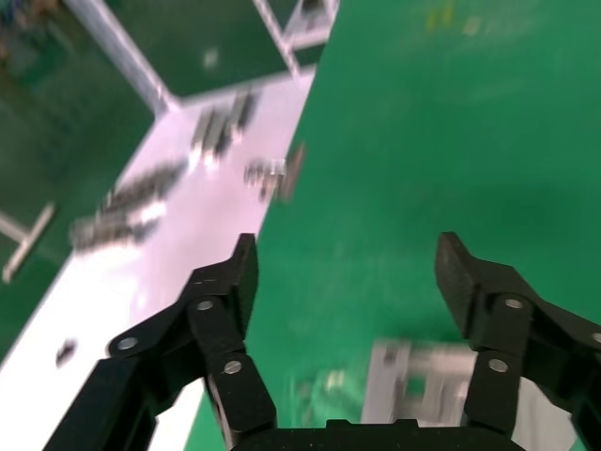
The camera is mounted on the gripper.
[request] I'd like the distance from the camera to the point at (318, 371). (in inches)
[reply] 10
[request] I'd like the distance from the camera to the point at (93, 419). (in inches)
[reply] 3
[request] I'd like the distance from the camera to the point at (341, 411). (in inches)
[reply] 10
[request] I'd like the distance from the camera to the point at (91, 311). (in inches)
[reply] 22
